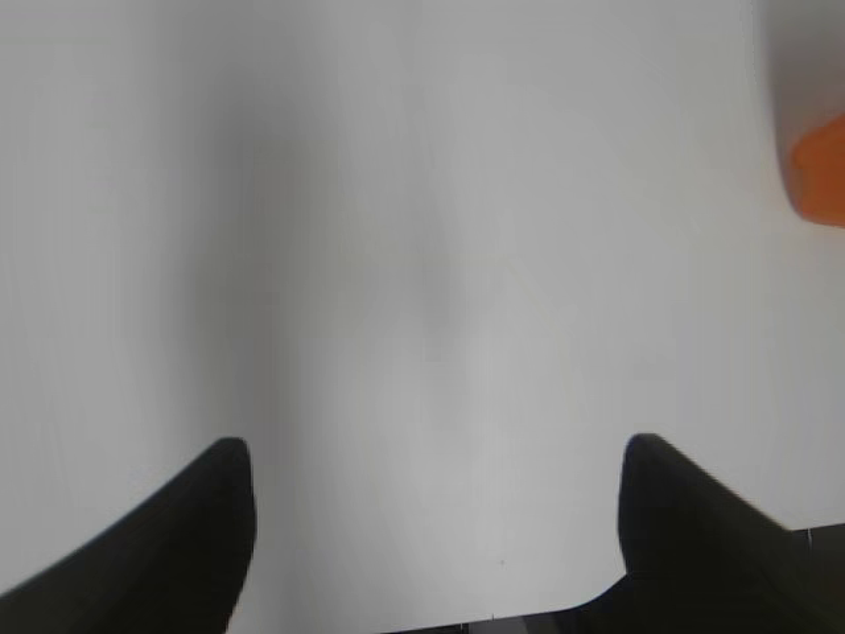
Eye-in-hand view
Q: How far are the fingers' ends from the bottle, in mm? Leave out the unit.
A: 271
